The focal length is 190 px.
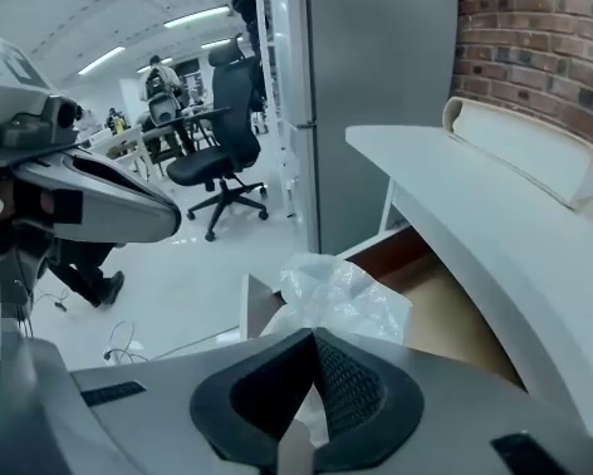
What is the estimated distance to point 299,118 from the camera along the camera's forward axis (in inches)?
18.73

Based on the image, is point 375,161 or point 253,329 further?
point 253,329

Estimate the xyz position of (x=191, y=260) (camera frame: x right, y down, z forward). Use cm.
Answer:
(-66.6, 14.7, 114.7)

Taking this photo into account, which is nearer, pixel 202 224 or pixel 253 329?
pixel 253 329

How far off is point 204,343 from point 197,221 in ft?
3.11

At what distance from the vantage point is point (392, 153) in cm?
12.9

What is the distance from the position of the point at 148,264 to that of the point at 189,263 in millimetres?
358

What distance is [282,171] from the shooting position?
3.692 feet

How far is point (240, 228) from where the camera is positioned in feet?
4.29

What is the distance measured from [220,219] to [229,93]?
870 mm

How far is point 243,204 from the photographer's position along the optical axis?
1367 millimetres

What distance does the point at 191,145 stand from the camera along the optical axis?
1254 millimetres

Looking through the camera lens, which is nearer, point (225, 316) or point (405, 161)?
point (405, 161)

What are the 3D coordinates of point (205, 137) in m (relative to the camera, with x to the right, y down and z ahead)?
(-1.027, -1.089, 1.892)

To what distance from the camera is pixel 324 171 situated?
0.59 metres

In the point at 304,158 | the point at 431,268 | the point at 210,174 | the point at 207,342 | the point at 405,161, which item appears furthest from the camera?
the point at 210,174

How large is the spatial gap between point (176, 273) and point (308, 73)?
121.6 cm

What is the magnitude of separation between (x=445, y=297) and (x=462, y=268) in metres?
0.16

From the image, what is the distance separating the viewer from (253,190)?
1647 mm

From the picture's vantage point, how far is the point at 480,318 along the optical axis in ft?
0.61

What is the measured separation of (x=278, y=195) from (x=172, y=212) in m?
1.47

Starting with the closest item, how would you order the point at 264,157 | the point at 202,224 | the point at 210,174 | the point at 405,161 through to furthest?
the point at 405,161, the point at 210,174, the point at 202,224, the point at 264,157

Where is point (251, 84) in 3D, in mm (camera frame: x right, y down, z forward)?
(-275, -861, 907)
